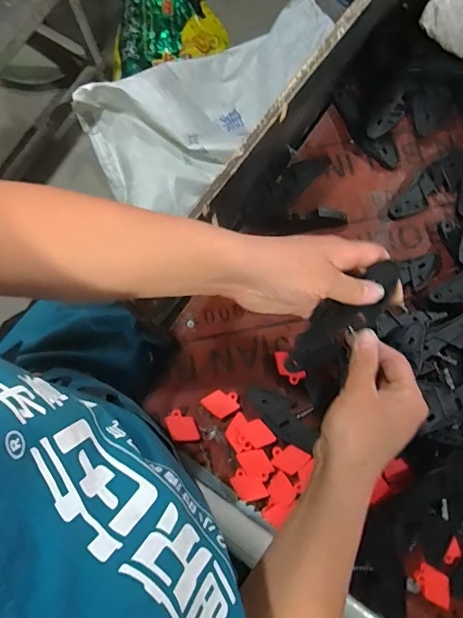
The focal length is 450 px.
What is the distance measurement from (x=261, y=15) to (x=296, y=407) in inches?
56.02

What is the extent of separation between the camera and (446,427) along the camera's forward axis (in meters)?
0.48

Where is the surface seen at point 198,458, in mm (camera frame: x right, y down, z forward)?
(-38, 170, 507)

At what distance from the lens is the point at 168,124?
1.28 m

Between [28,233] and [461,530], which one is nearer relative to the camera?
[28,233]

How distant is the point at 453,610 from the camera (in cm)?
49.1

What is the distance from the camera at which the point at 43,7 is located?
1043 mm

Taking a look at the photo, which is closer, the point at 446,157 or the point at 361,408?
the point at 361,408

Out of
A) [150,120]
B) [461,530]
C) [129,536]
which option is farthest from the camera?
[150,120]

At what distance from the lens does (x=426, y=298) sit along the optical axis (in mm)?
540

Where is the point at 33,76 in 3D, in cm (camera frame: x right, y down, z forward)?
(-60.8, -71.3, 137.2)

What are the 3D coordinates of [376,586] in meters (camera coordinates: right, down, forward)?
(0.155, 0.297, 0.478)

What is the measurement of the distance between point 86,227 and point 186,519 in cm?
20.5

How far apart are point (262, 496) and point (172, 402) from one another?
14.5 cm

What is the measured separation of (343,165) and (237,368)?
0.969ft

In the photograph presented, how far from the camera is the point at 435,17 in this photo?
1.729ft

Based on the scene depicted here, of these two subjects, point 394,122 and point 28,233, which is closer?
point 28,233

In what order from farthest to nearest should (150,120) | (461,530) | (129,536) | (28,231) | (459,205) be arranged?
1. (150,120)
2. (459,205)
3. (461,530)
4. (28,231)
5. (129,536)

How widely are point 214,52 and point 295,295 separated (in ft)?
4.16

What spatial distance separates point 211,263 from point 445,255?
14.05 inches

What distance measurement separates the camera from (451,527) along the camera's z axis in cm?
47.3

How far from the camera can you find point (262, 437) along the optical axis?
505mm

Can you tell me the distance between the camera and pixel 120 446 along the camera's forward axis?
11.35 inches
